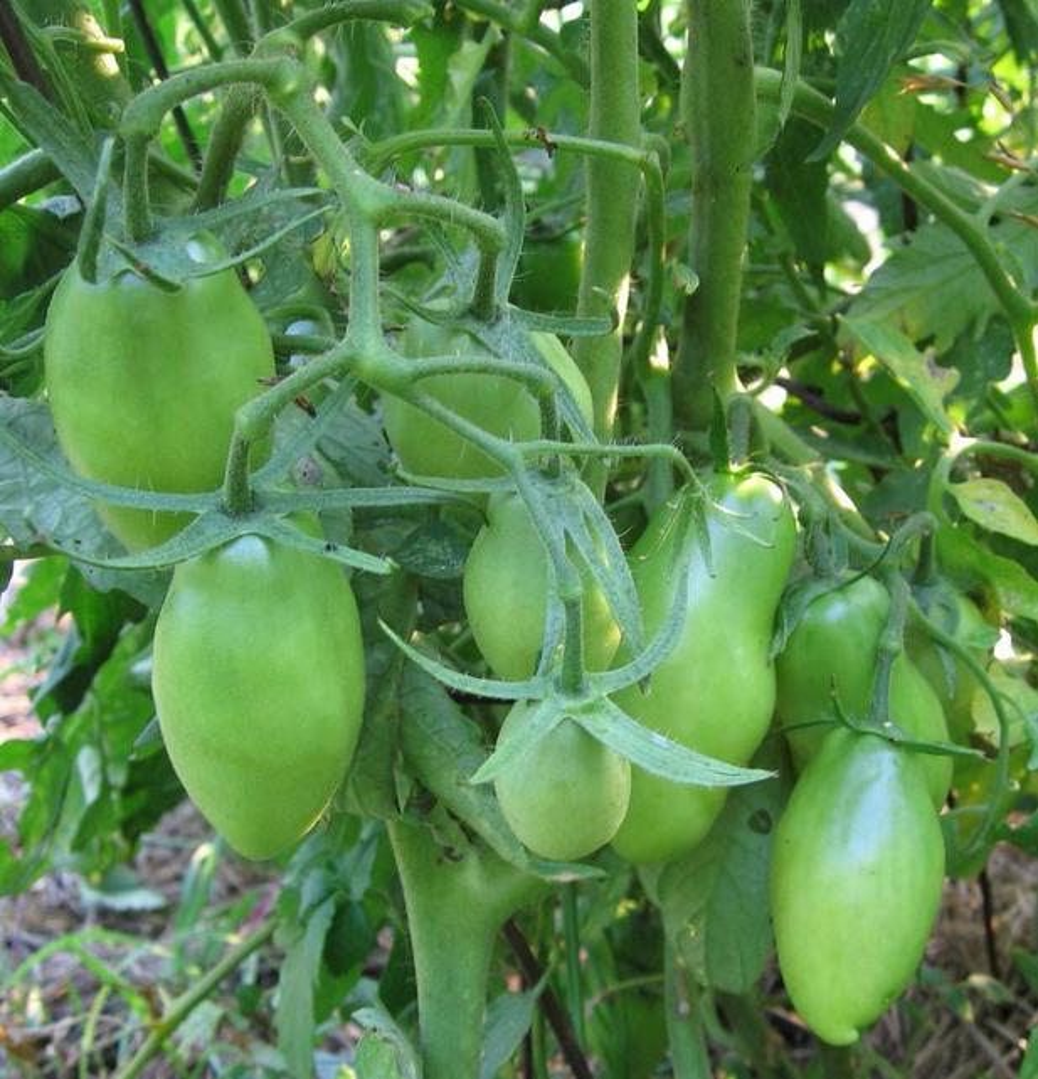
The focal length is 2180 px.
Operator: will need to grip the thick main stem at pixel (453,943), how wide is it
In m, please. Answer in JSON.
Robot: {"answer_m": 0.02}
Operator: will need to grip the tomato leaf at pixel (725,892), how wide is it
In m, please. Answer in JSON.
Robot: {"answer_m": 0.03}
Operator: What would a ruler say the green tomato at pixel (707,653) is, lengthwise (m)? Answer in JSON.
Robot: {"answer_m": 0.09}
